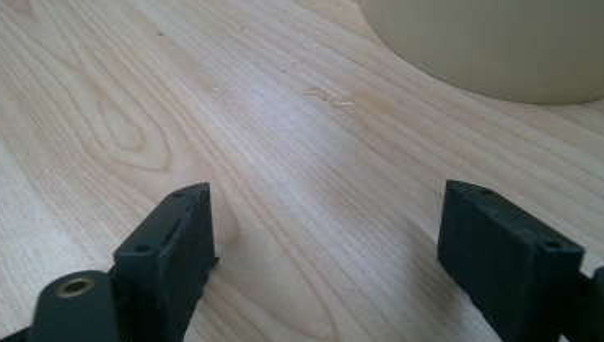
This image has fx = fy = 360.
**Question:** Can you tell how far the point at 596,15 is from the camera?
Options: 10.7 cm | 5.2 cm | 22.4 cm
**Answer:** 10.7 cm

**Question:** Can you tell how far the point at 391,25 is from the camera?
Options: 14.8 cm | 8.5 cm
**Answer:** 14.8 cm

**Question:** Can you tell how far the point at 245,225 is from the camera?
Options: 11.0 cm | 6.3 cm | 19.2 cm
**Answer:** 11.0 cm

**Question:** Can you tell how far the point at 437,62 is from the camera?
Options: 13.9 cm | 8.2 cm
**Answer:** 13.9 cm

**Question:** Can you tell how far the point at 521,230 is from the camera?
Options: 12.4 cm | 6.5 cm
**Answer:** 6.5 cm

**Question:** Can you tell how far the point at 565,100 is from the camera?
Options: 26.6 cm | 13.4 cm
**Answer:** 13.4 cm

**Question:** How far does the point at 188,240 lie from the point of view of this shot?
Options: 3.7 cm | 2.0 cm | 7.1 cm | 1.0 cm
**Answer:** 7.1 cm

